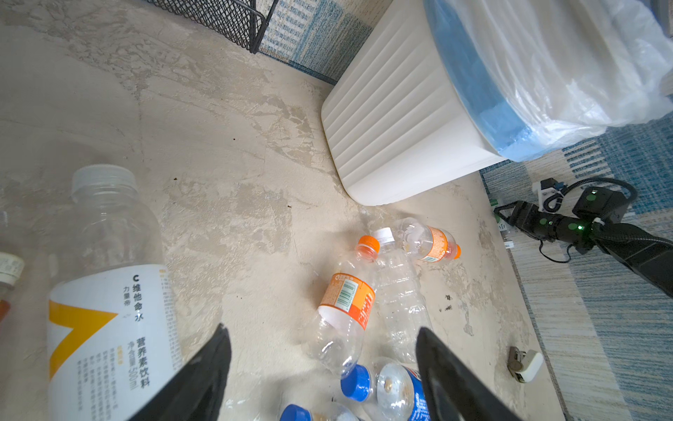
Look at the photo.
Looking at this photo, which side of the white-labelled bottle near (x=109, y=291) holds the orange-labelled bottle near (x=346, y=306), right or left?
Right
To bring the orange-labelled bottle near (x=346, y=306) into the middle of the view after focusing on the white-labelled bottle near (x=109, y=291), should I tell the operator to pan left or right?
Right
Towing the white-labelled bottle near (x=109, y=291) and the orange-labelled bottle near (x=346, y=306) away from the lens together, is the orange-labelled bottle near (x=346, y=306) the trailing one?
No
